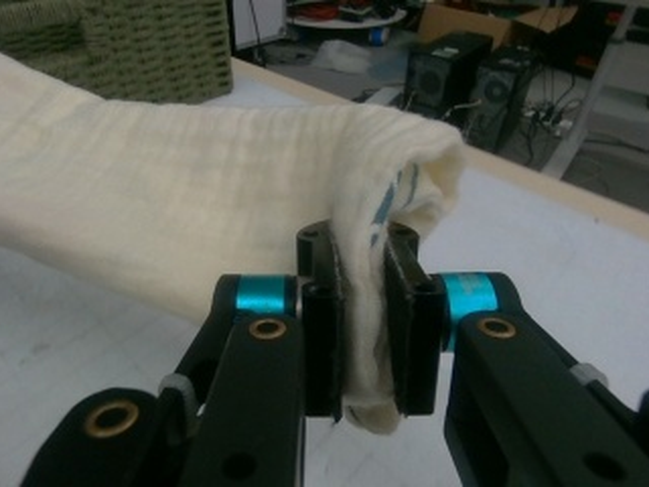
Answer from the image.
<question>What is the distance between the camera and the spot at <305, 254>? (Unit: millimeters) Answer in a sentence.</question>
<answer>Looking through the camera, the spot at <305, 254> is about 94 mm away.</answer>
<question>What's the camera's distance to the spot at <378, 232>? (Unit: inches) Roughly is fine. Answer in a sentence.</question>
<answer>The distance between the lens and the spot at <378, 232> is 4 in.</answer>
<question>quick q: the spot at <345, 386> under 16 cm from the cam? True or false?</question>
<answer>true</answer>
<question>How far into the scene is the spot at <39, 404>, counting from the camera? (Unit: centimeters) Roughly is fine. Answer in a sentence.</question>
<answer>The estimated depth of the spot at <39, 404> from the camera is 21 cm.</answer>
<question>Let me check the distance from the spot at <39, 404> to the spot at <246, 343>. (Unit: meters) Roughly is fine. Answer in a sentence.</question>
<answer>The distance of the spot at <39, 404> from the spot at <246, 343> is about 0.20 m.</answer>
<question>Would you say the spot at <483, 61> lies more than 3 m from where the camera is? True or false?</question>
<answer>false</answer>
